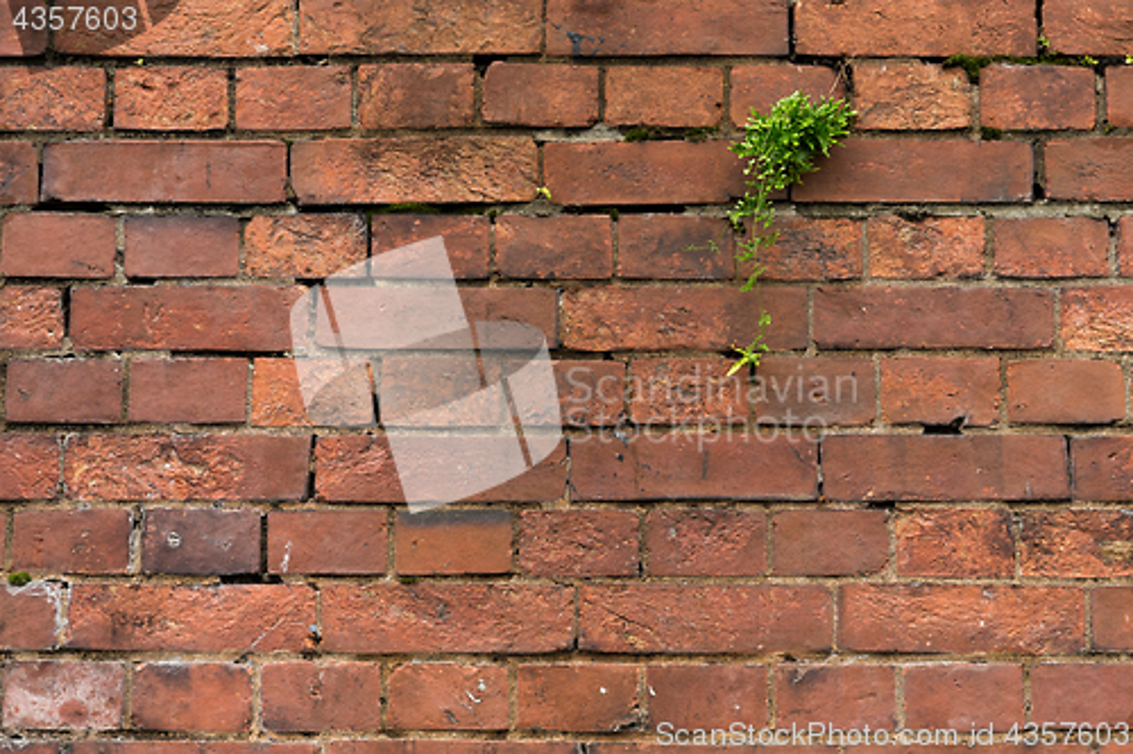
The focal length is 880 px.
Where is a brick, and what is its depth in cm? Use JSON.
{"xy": [191, 619], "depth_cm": 79.9}
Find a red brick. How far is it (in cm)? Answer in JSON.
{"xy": [447, 619], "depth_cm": 79.7}
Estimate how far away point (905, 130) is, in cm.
81.2
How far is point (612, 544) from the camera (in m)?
0.800
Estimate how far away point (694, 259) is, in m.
0.810
